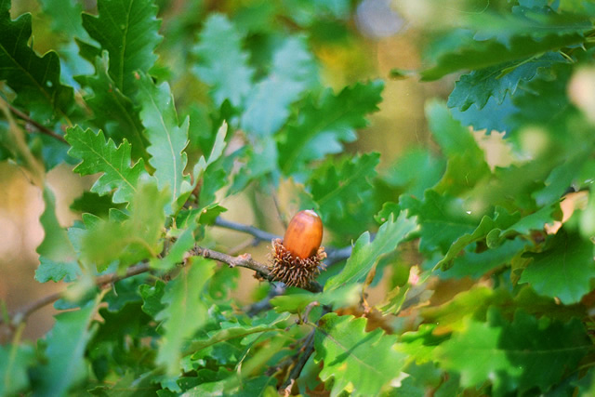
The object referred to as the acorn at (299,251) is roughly 4 cm long.
